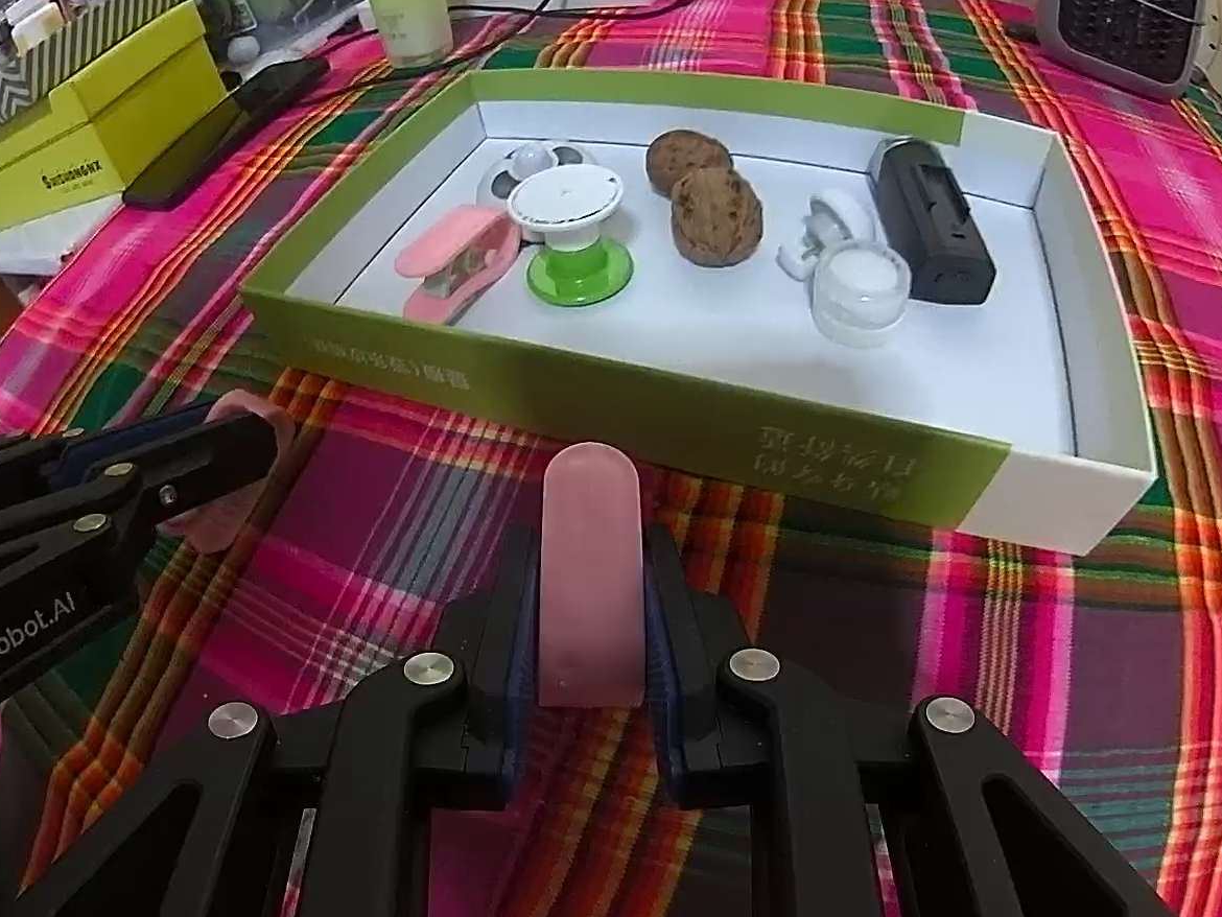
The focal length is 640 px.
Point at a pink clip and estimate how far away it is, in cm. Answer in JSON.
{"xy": [472, 244], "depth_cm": 18.8}
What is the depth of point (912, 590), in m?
0.121
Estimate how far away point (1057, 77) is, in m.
0.271
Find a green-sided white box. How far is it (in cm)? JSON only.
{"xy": [1001, 419], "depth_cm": 14.3}
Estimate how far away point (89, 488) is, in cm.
10.3
